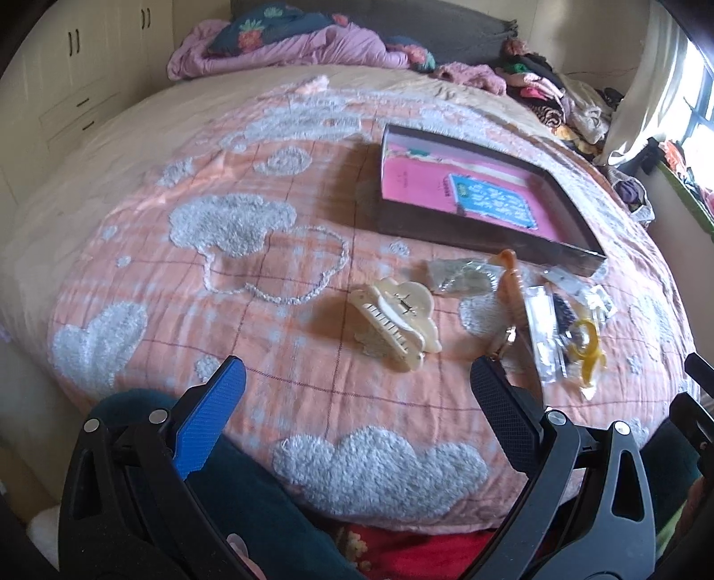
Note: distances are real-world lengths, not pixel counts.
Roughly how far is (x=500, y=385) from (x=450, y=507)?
156 mm

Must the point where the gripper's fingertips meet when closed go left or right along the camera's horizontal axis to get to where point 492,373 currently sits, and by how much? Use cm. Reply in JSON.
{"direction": "right", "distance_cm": 5.2}

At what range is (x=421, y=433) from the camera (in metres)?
0.165

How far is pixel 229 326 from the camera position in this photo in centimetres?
19.3

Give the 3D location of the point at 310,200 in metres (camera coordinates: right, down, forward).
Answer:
(-0.050, -0.092, 0.288)

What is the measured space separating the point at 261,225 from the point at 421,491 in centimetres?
26.9

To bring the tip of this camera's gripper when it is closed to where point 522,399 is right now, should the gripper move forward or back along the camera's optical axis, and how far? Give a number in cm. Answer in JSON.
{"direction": "back", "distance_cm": 5.6}

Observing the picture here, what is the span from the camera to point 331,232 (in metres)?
0.256

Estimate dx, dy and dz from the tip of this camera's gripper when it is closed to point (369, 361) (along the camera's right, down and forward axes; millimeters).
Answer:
(10, 20, 60)

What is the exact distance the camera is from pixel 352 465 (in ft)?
0.508

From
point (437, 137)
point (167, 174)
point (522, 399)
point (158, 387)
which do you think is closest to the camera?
point (522, 399)

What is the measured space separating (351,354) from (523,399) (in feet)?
0.433

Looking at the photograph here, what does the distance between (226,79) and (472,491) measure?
1.435 m

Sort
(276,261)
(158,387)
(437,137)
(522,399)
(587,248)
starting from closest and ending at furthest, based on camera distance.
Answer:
1. (522,399)
2. (158,387)
3. (276,261)
4. (587,248)
5. (437,137)

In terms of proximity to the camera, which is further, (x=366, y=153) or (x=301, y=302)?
(x=366, y=153)

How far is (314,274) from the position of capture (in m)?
0.227

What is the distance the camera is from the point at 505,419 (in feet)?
0.253

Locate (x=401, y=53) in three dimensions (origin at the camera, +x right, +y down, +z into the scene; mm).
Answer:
(248, -1259, 1092)

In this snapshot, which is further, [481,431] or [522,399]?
[481,431]

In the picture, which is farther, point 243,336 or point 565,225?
point 565,225

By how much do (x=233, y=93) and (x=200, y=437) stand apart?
956 millimetres

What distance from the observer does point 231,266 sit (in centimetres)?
22.7

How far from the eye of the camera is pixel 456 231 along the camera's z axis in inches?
9.86

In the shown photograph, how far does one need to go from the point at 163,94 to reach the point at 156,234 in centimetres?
120.4

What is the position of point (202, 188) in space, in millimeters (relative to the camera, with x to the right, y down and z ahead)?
(-195, -122, 296)

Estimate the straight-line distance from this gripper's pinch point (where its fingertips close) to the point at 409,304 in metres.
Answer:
0.068

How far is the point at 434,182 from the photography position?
0.335 meters
